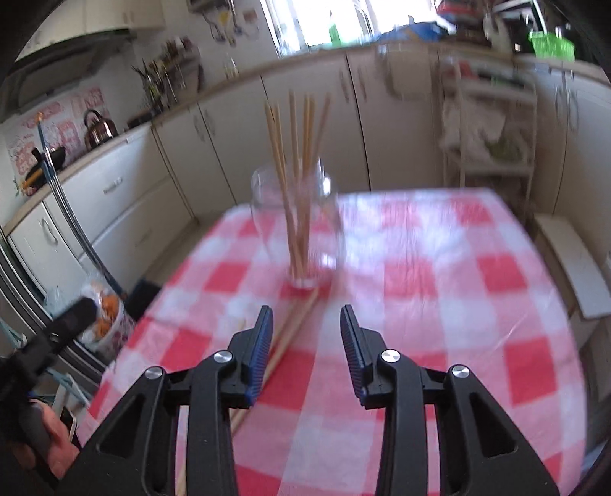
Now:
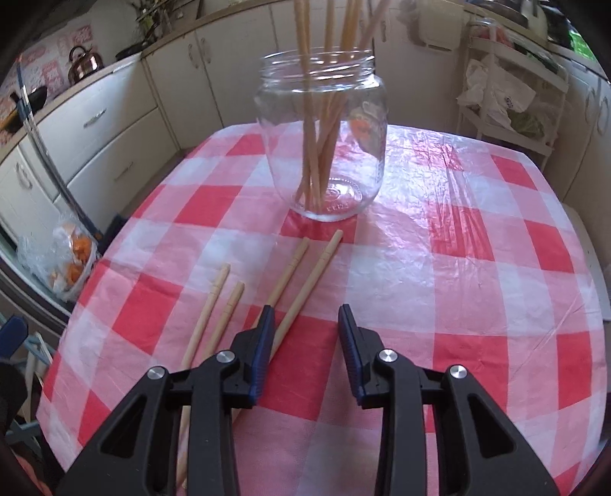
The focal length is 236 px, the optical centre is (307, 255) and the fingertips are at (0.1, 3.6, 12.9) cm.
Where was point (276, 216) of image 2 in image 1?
[276, 284]
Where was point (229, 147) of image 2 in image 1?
[239, 230]
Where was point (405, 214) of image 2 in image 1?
[367, 271]
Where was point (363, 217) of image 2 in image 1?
[336, 278]
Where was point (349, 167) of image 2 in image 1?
[325, 239]
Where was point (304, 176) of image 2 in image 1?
[291, 254]
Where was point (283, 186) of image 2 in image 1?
[278, 261]
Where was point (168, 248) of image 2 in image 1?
[199, 309]
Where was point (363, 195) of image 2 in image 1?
[334, 262]
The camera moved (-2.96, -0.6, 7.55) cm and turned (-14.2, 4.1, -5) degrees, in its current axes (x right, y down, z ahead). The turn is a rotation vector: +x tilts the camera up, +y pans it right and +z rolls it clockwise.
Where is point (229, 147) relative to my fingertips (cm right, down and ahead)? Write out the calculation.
Same point in image 1: (239, 230)
Lens distortion: too large to triangulate
Depth ~ 27.4 cm
Right of the camera ~ -10.2 cm
Down from the camera ~ -14.1 cm
From the fingertips = (right, down, depth) - fingertips = (-10.2, -14.1, 27.4) - (0.1, 3.6, 12.9) = (-10.3, -17.7, 14.5) cm
Between the fingers? no
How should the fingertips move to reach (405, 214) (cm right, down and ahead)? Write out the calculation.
Same point in image 1: (367, 271)
Lens distortion: too large to triangulate
Depth ~ 17.1 cm
Right of the camera ~ 7.7 cm
Down from the camera ~ -3.2 cm
From the fingertips = (right, down, depth) - fingertips = (7.7, -3.2, 17.1) - (0.1, 3.6, 12.9) = (7.6, -6.8, 4.2) cm
Between the fingers? no
